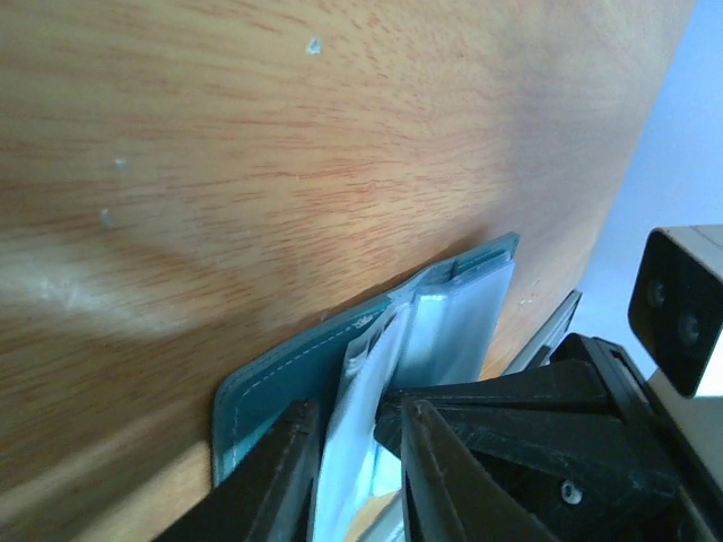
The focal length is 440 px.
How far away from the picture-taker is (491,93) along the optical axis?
14.2cm

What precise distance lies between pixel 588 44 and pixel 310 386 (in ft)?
0.688

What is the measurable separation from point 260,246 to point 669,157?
2.249 feet

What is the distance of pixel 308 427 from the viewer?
0.085 m

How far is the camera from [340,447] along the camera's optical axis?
0.127 metres

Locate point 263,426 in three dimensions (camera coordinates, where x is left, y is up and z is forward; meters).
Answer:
(0.021, -0.036, 0.099)

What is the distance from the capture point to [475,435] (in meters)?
0.139

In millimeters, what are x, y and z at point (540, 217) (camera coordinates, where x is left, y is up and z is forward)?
(-111, 31, 268)

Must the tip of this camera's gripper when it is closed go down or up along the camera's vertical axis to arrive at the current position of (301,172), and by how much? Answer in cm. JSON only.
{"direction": "up", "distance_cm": 5.2}

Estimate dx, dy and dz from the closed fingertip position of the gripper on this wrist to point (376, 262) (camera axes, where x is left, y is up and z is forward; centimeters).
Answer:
(-0.5, 3.5, 2.7)

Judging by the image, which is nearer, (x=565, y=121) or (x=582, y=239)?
(x=565, y=121)

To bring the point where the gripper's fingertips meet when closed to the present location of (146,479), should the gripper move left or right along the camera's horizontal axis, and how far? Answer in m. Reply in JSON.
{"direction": "left", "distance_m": 0.040}

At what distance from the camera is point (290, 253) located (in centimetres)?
9.1

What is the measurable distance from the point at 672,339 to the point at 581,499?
0.059 metres

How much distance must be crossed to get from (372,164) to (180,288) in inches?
2.05

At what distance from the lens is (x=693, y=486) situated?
0.136 meters

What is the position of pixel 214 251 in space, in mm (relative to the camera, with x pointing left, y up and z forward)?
(24, 3, 74)

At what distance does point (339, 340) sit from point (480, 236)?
9.9cm

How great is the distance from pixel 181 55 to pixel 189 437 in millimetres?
68

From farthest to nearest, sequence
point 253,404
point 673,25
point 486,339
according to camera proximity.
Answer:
point 673,25 → point 486,339 → point 253,404

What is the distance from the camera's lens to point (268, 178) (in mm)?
78

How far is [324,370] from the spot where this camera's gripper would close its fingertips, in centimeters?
2.1

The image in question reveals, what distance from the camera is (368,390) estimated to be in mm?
132

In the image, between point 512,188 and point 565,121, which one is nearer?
point 512,188

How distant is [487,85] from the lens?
0.450 feet

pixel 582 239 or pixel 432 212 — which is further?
pixel 582 239

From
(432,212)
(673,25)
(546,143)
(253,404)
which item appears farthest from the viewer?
(673,25)
